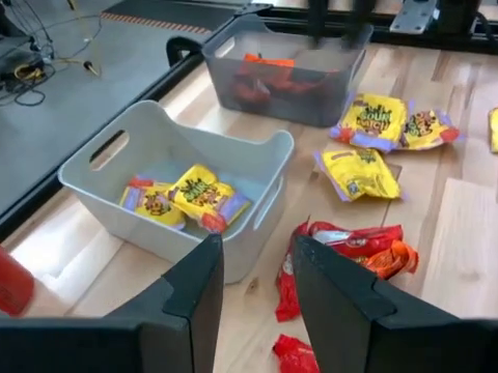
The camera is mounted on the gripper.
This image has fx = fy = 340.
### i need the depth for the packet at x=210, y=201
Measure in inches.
13.4 inches

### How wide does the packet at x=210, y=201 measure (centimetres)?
7.3 centimetres

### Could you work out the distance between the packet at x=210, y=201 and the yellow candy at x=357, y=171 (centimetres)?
15.4 centimetres

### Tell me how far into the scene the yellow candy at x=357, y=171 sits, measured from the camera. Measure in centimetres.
34.5 centimetres

